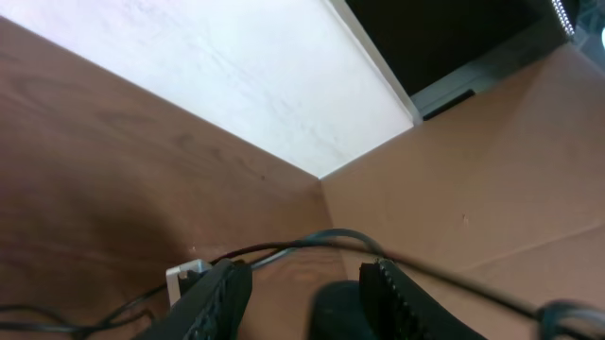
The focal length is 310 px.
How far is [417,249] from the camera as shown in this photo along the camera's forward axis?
2.662 feet

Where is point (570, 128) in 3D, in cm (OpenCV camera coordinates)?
(60.3, -9.4, 68.9)

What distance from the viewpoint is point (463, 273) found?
73.5cm

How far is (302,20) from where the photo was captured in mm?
542

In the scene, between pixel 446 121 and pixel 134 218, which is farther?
pixel 446 121

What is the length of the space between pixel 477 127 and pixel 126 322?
2.802 feet

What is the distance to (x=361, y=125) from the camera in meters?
0.848

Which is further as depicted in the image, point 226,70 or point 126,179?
point 226,70

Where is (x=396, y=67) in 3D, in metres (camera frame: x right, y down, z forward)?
(0.245, -0.275, 0.818)

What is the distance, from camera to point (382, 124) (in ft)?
2.845

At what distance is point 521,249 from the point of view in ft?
2.241

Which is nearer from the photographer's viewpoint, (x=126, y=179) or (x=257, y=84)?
(x=126, y=179)

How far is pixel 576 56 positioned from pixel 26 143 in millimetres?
1073

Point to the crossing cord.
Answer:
(312, 240)

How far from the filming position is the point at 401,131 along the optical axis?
0.922m

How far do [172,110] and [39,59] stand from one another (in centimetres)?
21.8

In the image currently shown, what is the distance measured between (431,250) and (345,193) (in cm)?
30.7

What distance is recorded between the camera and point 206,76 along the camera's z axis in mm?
592
